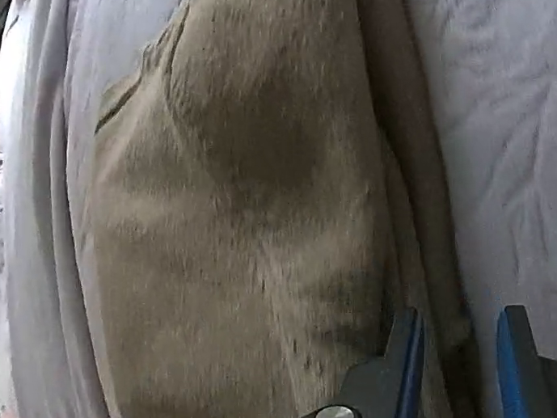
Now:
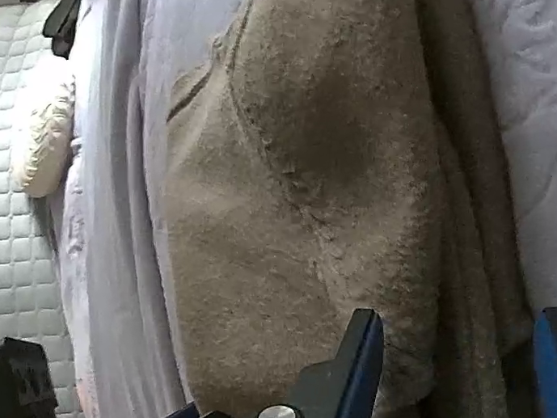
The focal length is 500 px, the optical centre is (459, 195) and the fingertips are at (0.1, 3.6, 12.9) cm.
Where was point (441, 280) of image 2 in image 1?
[384, 281]
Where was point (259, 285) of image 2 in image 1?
[192, 295]
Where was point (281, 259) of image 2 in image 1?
[217, 266]
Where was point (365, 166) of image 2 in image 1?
[308, 168]
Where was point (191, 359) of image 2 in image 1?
[120, 376]
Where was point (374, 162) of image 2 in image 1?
[318, 164]
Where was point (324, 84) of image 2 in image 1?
[267, 87]
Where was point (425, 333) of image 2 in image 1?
[366, 334]
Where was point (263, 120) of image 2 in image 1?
[203, 123]
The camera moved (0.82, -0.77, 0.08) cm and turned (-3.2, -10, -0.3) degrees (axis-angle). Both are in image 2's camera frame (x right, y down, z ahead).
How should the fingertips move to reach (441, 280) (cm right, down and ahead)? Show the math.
Same point in image 1: (384, 281)
Lens distortion: small
Corrected for the turn = (384, 281) rotated by (3.2, 10, 0.3) degrees = (472, 252)
Shift in x = 472 - 441 = 31 px
Pixels from centre = 472 - 459 = 13 px
Depth = (focal length * move right - pixels from centre * move ahead) / shift = (500 * 0.82 - 13 * 0.08) / 31 = (410 - 1.04) / 31 = 408.96 / 31 = 13.2 cm
Right of the camera = (x - centre x) * depth / focal length = (441 - 459) * 13.2 / 500 = -0.5 cm
Down from the camera = (y - centre y) * depth / focal length = (280 - 195) * 13.2 / 500 = 2.2 cm
From the fingertips = (right, down, depth) - fingertips = (-0.5, 2.2, 13.2) - (0.1, 3.6, 12.9) = (-0.6, -1.4, 0.3) cm
Would the fingertips close on that exact spot? maybe
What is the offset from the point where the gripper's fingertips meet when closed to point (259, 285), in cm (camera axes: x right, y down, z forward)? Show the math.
Same point in image 1: (192, 295)
Lens distortion: too large to triangulate
Depth by eye: about 18.5 cm
Right of the camera: about -8.0 cm
Down from the camera: about 3.6 cm
From the fingertips = (right, down, depth) - fingertips = (-8.0, 3.6, 18.5) - (0.1, 3.6, 12.9) = (-8.1, 0.0, 5.6) cm
Would the fingertips close on that exact spot? no
